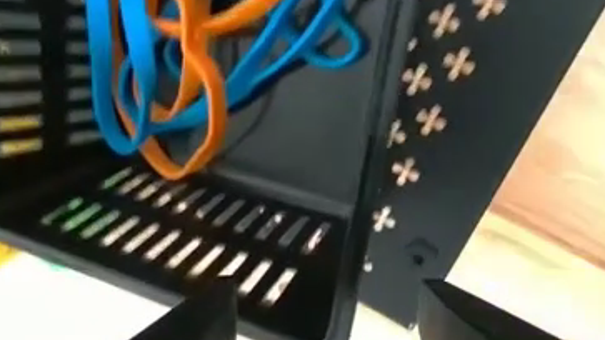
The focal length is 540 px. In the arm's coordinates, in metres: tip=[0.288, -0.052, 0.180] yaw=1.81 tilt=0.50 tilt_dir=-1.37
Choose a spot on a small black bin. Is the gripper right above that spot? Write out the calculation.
Small black bin: at (80, 200)
Spot straight below the gripper: (411, 224)
Error right in the picture ~ -0.093 m
Error up in the picture ~ 0.003 m
Picture right, in the arm's axes = (cos(yaw), sin(yaw)) = (cos(1.81), sin(1.81)) = (-0.237, 0.972)
Picture up, in the arm's axes = (-sin(yaw), cos(yaw)) = (-0.972, -0.237)
Move = error right * picture right + error up * picture up = -0.093 * (-0.237, 0.972) + 0.003 * (-0.972, -0.237) = (0.019, -0.091) m
Goal = tip + move = (0.288, -0.052) + (0.019, -0.091) = (0.307, -0.143) m
Length of the move = sqrt(0.019**2 + (-0.091)**2) = 0.093 m
Lined up (within 0.02 m)? 0.093 >= 0.02, so no
